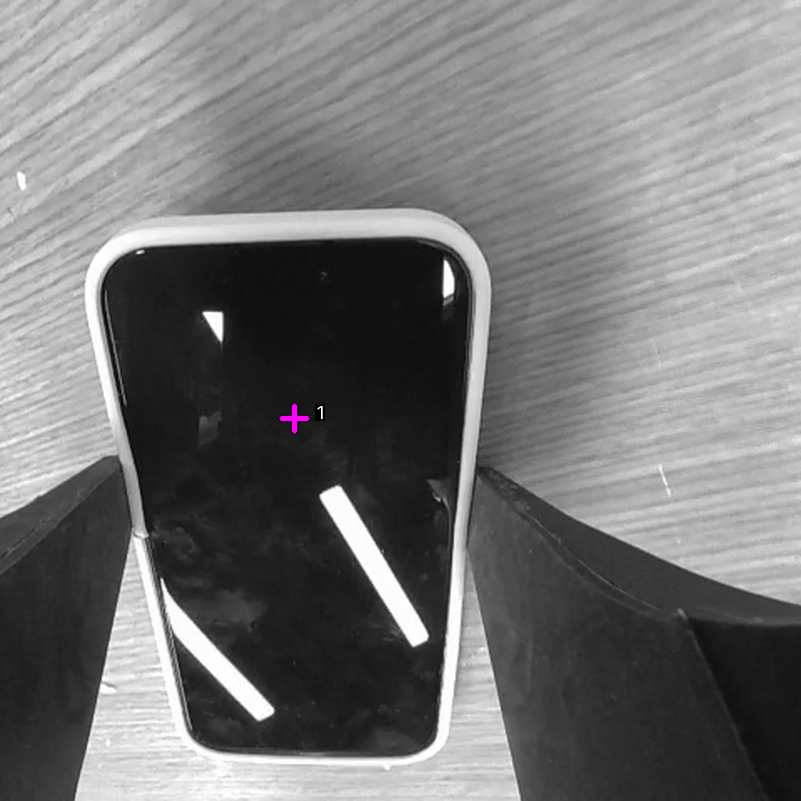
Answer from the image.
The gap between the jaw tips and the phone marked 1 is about 26 mm.
